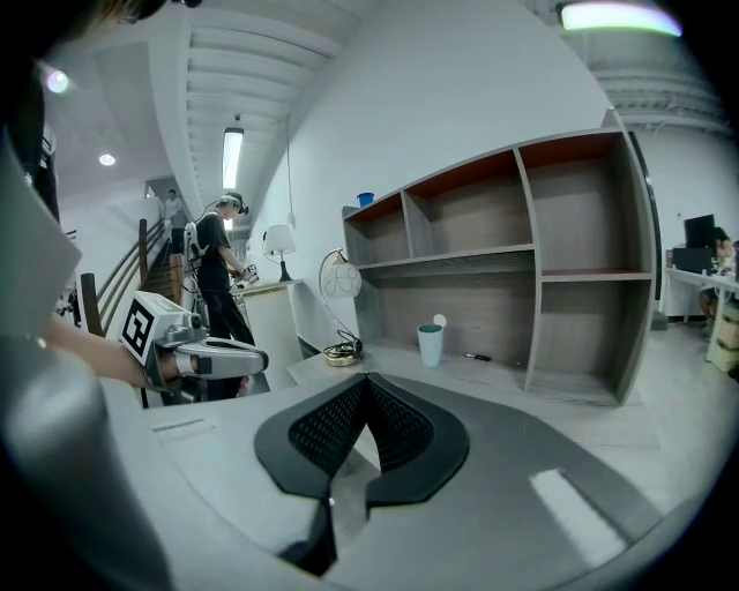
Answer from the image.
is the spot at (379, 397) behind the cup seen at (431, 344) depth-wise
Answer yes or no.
no
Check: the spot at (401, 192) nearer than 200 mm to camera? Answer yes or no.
no
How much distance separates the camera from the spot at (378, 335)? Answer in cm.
Looks like 81.3 cm.
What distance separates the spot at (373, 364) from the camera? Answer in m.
0.587 m from the camera.
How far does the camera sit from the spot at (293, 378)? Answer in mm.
About 534 mm.
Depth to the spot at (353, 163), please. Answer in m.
Depth: 0.760 m.
